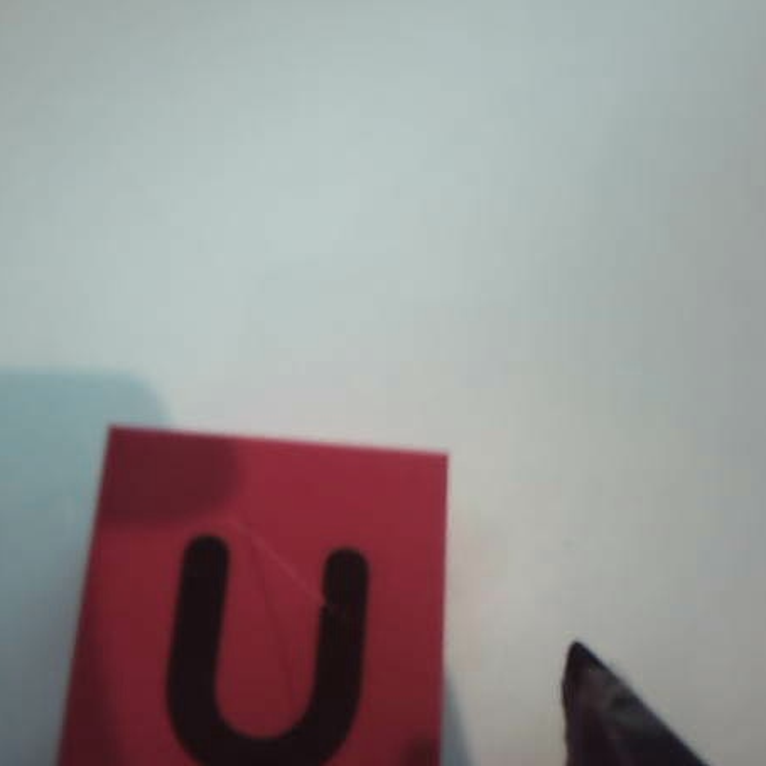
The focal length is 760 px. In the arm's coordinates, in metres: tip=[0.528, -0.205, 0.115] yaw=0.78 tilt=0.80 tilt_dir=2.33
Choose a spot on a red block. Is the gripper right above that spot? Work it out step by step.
Red block: at (260, 604)
Going straight down, the gripper lands at: (262, 663)
Gap right in the picture: about -0.001 m
Gap up in the picture: about 0.008 m
Picture right, in the arm's axes = (cos(yaw), sin(yaw)) = (cos(0.78), sin(0.78)) = (0.711, 0.703)
Picture up, in the arm's axes = (-sin(yaw), cos(yaw)) = (-0.703, 0.711)
Move = gap right * picture right + gap up * picture up = -0.001 * (0.711, 0.703) + 0.008 * (-0.703, 0.711) = (-0.006, 0.005) m
Goal = tip + move = (0.528, -0.205) + (-0.006, 0.005) = (0.522, -0.200) m
Distance to move = sqrt((-0.006)^2 + 0.005^2) = 0.008 m
Lined up (within 0.02 m)? 0.008 < 0.02, so yes
